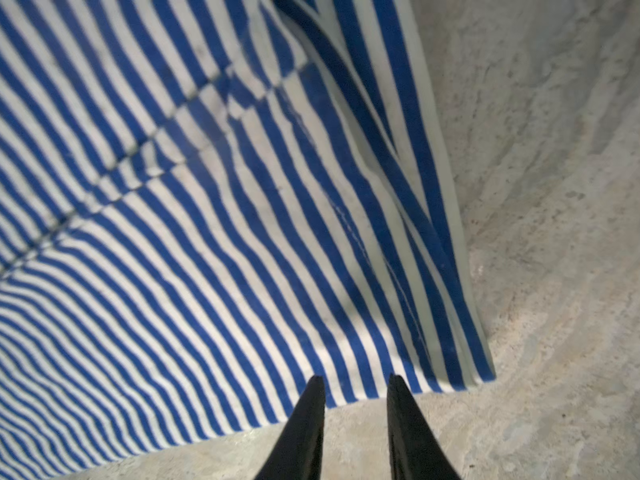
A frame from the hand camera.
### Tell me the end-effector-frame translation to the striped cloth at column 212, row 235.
Move the gripper 0.046 metres to the left, 0.047 metres up and 0.019 metres forward.

